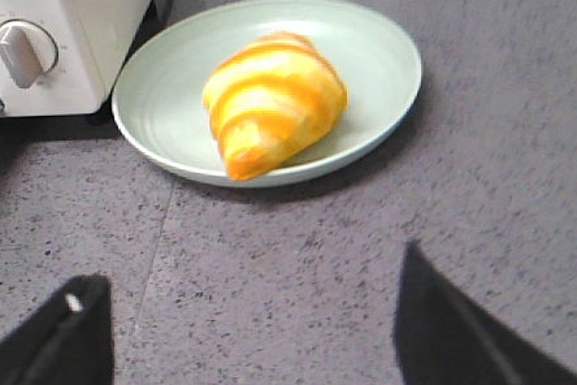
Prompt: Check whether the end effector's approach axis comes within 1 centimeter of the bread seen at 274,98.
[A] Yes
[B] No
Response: [B] No

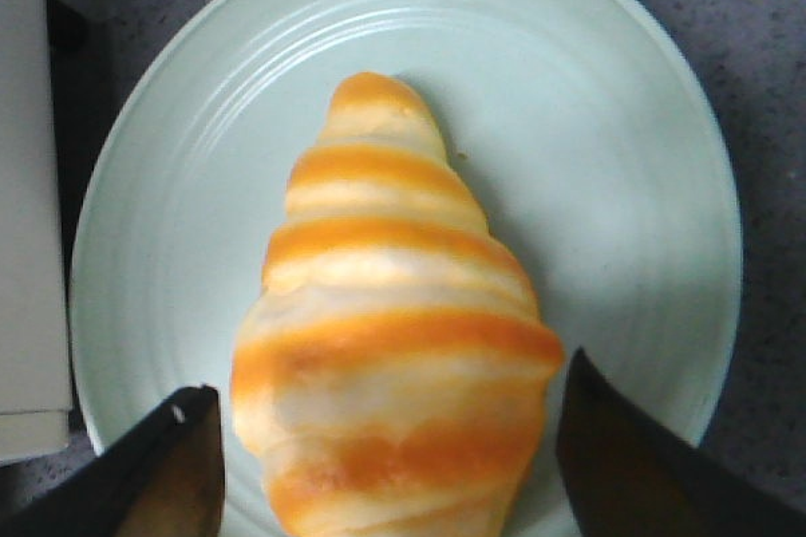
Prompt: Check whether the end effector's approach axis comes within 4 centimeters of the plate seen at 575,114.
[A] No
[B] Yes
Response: [A] No

